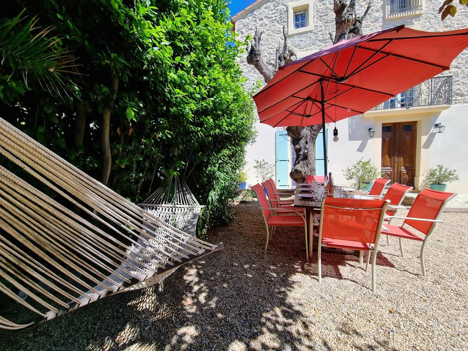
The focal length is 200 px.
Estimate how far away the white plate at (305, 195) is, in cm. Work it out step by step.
Edge pixels: (297, 195), (314, 195)
Actual size ≈ 19.9 cm
Size in pixels = 314 − 297 = 17 px
Depth = focal length × actual size ÷ size in pixels = 200 × 19.9 ÷ 17 = 234.1 cm
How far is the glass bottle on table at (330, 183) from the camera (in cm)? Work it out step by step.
Edge pixels: (330, 172), (329, 196)
Actual size ≈ 28.9 cm
Size in pixels = √((330 − 329)² + (196 − 172)²) = 24 px
Depth = focal length × actual size ÷ size in pixels = 200 × 28.9 ÷ 24 = 240.8 cm
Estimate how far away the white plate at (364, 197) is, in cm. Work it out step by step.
Edge pixels: (353, 196), (373, 198)
Actual size ≈ 24.3 cm
Size in pixels = √((373 − 353)² + (198 − 196)²) = 20 px
Depth = focal length × actual size ÷ size in pixels = 200 × 24.3 ÷ 20 = 243.0 cm
